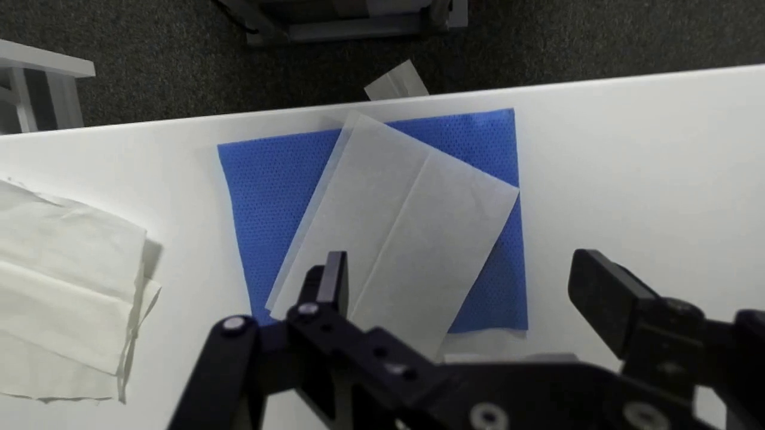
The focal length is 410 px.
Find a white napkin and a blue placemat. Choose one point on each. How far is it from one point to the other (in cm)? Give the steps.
White napkin: at (413, 211), depth ≈ 34.5 cm
Blue placemat: at (275, 165), depth ≈ 34.7 cm
Gap across the image ≈ 12.3 cm
Depth gap = 34.7 - 34.5 = 0.2 cm
Distance = sqrt(gap across the image^2 + depth gap^2) = sqrt(12.3^2 + 0.2^2) = 12.3 cm
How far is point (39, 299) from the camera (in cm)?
39.1
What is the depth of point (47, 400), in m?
0.415
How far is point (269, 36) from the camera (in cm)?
109.0
